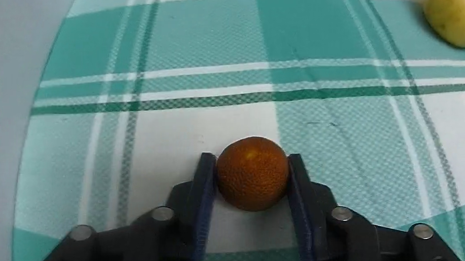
How wide is the small orange fruit at 251,178 where the fingers would close on it in centimetres?
Answer: 2.9
